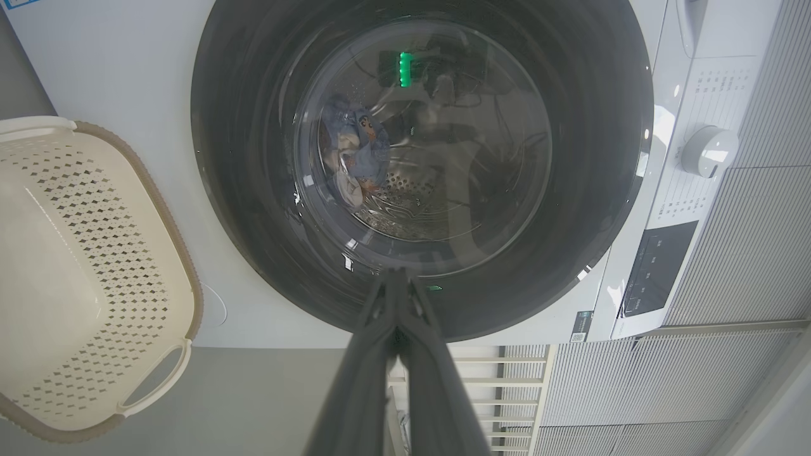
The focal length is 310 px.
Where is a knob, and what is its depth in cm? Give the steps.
Location: (711, 147)
Edge pixels: (701, 176), (717, 127)
Size in pixels = √((717 − 701)² + (176 − 127)²) = 52 px
Real size ≈ 5.4 cm
Depth = focal length × real size ÷ size in pixels = 310 × 5.4 ÷ 52 = 32.2 cm
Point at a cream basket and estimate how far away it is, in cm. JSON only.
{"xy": [102, 301], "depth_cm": 42.0}
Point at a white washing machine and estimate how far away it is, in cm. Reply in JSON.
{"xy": [116, 52], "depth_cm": 31.5}
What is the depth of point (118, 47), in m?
0.31
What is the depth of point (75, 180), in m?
0.35
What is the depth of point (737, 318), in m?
1.52
